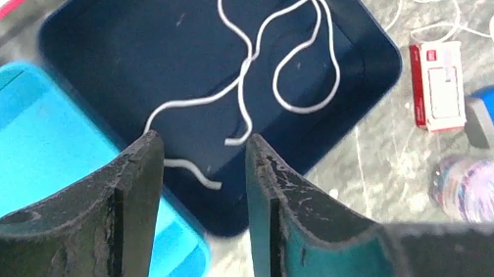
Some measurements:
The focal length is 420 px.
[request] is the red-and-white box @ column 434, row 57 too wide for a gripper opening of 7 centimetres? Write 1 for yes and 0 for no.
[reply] 0
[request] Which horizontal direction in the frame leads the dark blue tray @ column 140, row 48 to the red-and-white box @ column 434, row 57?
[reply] right
